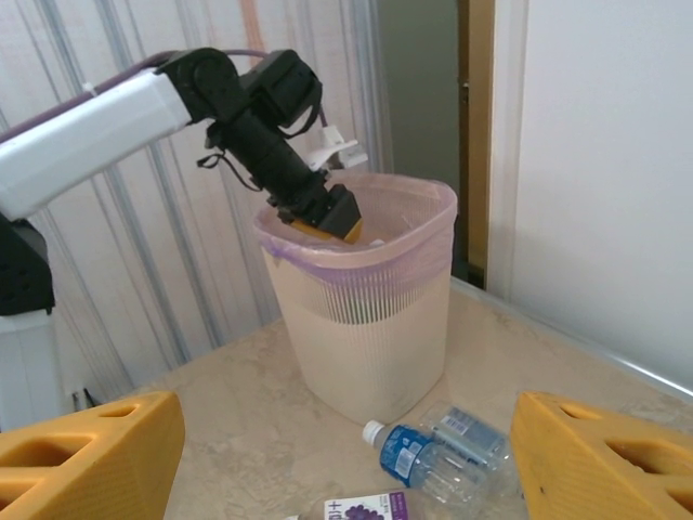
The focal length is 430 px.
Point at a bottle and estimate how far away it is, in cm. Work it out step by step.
Location: (419, 463)
Endpoints: (363, 431), (485, 498)
Size in the image = √((485 − 363)² + (498 − 431)²) = 139 px
Actual size ≈ 16.3 cm
Distance from the camera = focal length × actual size / size in the image = 430 × 16.3 / 139 = 50.4 cm
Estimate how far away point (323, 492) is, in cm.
54.4
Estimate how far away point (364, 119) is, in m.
0.95
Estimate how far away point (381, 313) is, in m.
0.52
